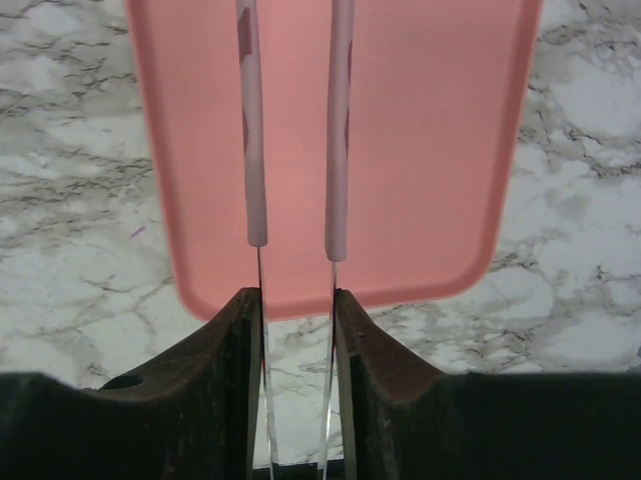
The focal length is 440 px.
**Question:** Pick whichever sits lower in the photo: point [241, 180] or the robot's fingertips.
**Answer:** The robot's fingertips.

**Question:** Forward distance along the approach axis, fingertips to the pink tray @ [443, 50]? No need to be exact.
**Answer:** 165 millimetres.

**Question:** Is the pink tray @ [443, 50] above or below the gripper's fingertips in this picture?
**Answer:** Above.

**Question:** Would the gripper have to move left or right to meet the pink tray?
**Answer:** Right.

